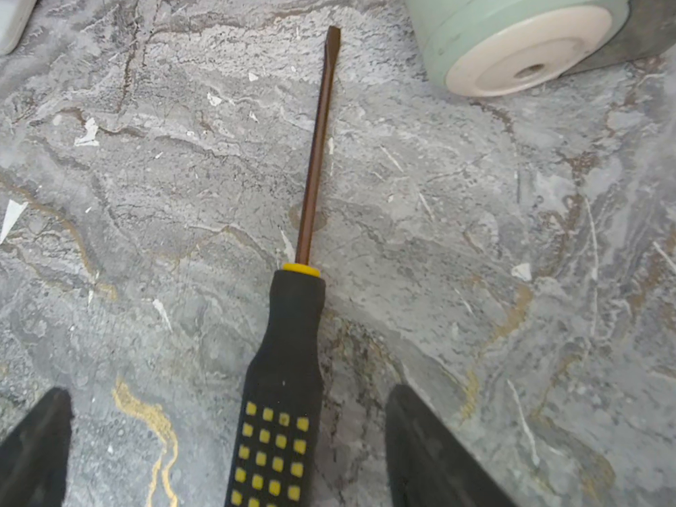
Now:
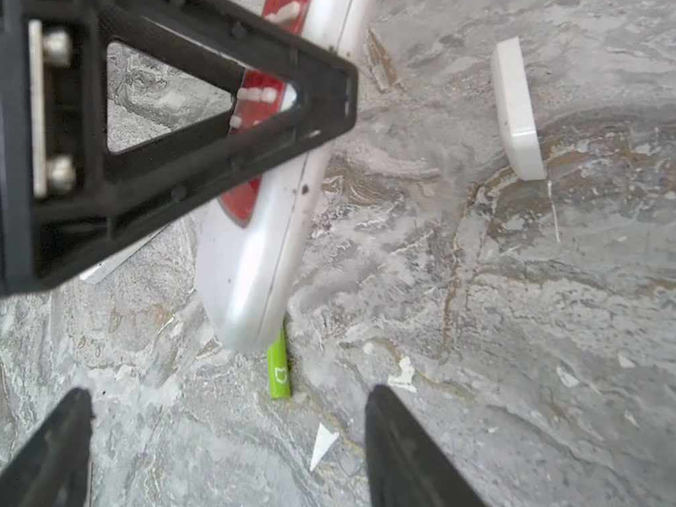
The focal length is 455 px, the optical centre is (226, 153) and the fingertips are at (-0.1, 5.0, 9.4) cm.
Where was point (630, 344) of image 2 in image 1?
[256, 63]
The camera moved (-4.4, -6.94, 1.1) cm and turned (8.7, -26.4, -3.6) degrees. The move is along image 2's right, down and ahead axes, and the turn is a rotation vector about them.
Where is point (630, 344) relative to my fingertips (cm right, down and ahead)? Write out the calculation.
Same point in image 1: (256, 63)
Lens distortion: small, but non-square pixels can throw off triangulation
Estimated depth ≈ 16.5 cm
Right of the camera ≈ 14.8 cm
Down from the camera ≈ 6.5 cm
Offset = (right, down, depth) - fingertips = (14.8, 6.5, 16.5) - (-0.1, 5.0, 9.4) = (14.9, 1.5, 7.1) cm
Would closing now pinch that exact spot? no
